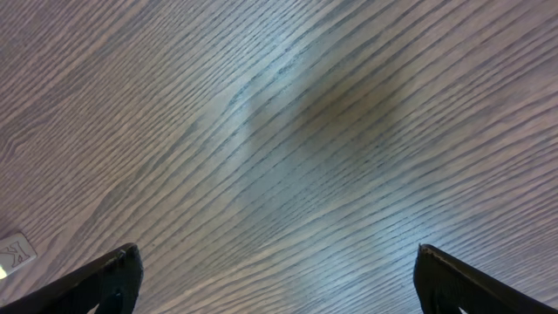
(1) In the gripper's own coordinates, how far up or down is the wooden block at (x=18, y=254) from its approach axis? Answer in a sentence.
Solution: Go 12.8 centimetres down.
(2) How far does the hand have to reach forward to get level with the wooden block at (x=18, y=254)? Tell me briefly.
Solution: Roughly 13.3 centimetres.
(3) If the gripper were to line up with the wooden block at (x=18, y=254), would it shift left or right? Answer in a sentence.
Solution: I'm going with left.
